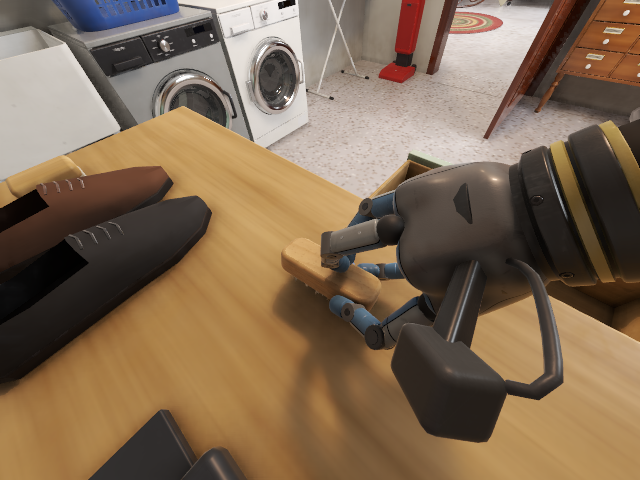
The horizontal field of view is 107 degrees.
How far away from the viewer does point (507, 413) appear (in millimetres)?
175

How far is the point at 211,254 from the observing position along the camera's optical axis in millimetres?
276

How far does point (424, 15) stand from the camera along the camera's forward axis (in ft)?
7.862

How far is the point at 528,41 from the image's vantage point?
3.152 m

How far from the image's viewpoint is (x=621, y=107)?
1939 millimetres

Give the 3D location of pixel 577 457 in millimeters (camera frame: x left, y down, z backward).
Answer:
(-171, 145, -159)

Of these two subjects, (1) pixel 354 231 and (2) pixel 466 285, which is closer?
(2) pixel 466 285

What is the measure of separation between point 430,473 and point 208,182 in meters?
0.393

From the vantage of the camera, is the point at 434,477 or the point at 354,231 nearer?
the point at 354,231

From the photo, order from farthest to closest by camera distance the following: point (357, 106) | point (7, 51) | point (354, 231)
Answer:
point (357, 106), point (7, 51), point (354, 231)

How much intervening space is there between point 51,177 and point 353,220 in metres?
0.442

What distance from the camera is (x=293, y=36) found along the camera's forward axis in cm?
163.1

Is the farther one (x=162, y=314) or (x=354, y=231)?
(x=162, y=314)

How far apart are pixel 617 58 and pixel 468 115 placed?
863 millimetres

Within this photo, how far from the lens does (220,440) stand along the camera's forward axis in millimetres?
174

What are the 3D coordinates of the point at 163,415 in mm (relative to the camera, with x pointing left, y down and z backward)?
(115, 129, -176)

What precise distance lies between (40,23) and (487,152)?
8.957 ft

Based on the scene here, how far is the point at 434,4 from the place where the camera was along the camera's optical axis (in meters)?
2.297

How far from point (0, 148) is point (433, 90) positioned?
306.4cm

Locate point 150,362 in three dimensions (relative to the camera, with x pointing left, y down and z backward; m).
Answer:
(0.149, 0.107, -0.209)

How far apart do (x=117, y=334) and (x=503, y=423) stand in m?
0.331

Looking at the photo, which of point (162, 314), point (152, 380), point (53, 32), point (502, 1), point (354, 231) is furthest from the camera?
point (502, 1)

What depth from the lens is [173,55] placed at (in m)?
1.184
